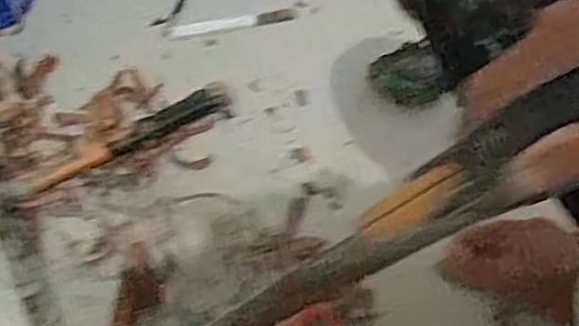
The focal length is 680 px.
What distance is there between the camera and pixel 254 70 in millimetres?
872

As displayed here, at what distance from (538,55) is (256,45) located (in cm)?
60.0

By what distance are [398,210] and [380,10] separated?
2.055 feet

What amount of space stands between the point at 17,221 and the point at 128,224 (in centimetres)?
12.6

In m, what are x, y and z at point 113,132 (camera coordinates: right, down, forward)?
(-0.216, -0.037, 0.815)

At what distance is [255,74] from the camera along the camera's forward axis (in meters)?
0.869

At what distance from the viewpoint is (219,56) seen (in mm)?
890

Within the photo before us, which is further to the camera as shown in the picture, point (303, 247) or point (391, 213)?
point (303, 247)

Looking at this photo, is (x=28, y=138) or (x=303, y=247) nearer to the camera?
(x=303, y=247)

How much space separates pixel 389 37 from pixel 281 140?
207 mm

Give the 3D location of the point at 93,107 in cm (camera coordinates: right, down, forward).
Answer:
(-25.0, -7.0, 84.6)

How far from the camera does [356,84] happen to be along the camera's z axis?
2.827 ft

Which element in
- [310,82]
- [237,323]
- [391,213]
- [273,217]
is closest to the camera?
[391,213]

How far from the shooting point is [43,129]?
83.0 centimetres

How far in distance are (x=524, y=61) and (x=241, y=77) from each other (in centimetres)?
56.3

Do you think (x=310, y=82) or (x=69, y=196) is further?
(x=310, y=82)

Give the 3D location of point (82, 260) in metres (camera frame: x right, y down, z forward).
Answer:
(-0.230, 0.109, 0.739)

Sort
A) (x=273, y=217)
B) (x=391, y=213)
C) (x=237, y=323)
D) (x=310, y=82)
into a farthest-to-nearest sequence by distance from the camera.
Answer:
(x=310, y=82) → (x=273, y=217) → (x=237, y=323) → (x=391, y=213)

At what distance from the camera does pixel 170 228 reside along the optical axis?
0.760 meters

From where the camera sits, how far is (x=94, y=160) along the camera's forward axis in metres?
0.794

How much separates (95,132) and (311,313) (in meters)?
0.342

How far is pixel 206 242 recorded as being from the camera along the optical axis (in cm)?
75.3

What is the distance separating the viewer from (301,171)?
0.801m
